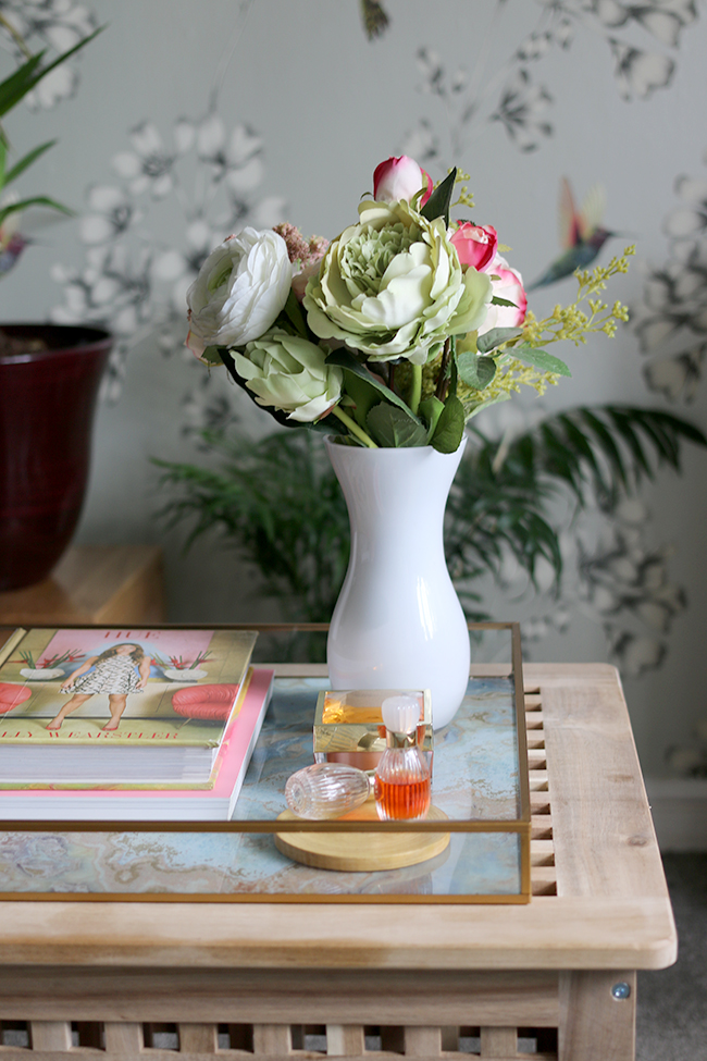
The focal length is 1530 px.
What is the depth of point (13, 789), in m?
0.96
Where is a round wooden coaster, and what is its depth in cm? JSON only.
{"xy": [362, 846], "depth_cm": 92.7}
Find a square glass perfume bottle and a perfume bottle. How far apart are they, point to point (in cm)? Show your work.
Square glass perfume bottle: pixel (362, 726), depth ≈ 99.9 cm
Perfume bottle: pixel (401, 764), depth ≈ 93.6 cm
Gap in the image plane ≈ 2.8 cm
Depth gap = 99.9 − 93.6 = 6.3 cm
Total distance = √(gap in the image plane² + depth gap²) = √(2.8² + 6.3²) = 6.9 cm
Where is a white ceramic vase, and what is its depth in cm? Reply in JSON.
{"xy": [398, 579], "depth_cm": 104.6}
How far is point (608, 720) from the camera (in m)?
1.12
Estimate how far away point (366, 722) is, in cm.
100.2
